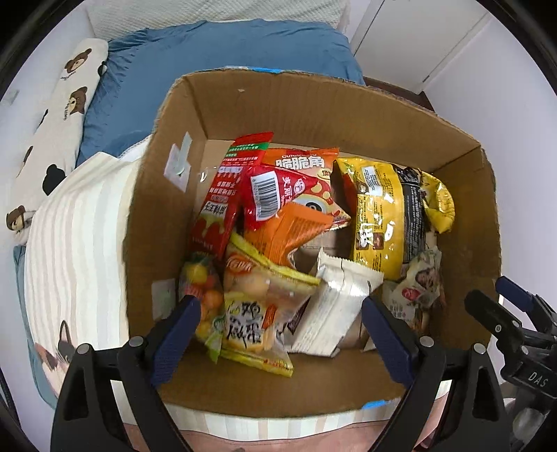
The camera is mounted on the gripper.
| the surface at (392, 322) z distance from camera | 8.0 centimetres |
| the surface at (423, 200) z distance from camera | 19.7 centimetres |
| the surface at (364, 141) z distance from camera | 20.2 centimetres |
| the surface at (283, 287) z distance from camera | 15.5 centimetres |
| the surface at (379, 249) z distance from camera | 19.1 centimetres |
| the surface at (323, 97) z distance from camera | 15.1 centimetres |
